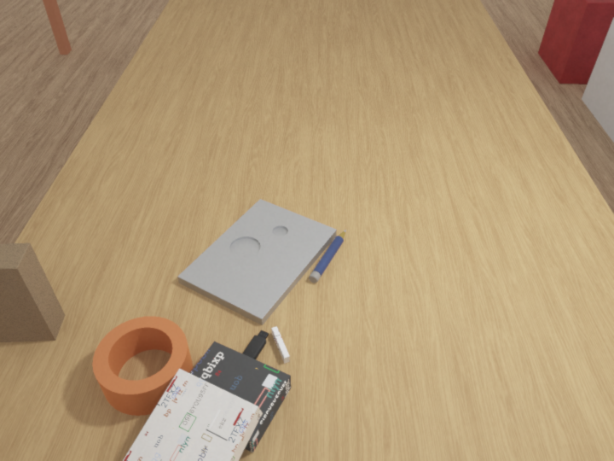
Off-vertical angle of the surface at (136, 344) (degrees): 0
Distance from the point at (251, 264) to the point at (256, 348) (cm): 15
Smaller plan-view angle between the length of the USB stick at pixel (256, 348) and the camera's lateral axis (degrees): 65
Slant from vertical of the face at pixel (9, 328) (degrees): 0
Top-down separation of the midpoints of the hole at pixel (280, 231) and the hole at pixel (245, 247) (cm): 7
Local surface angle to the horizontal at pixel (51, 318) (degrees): 90
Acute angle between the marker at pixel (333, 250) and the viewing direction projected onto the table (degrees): 26
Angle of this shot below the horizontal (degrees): 42
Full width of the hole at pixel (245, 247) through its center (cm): 5
